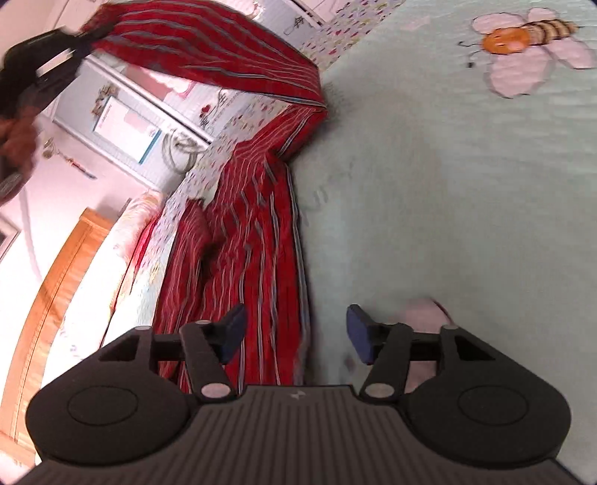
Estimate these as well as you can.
<question>Am I right that the pale green quilt near (447, 168) is closer to the camera than pixel (472, 186), or not?</question>
<answer>no</answer>
<question>camera to pixel (362, 130) distance pls
Answer in cm.</question>
<answer>27.1 cm</answer>
<question>Check the photo: how much farther is pixel (351, 230) than pixel (372, 254)? Answer in cm.</question>
<answer>2.8 cm</answer>
<question>Roughly how far is pixel (195, 354) from the pale green quilt near (447, 168) in the actual scene? Answer in cm.</question>
<answer>17.7 cm</answer>
<question>What's the straight distance from pixel (384, 268) over to pixel (472, 186)? Answer in cm.</question>
<answer>7.5 cm</answer>
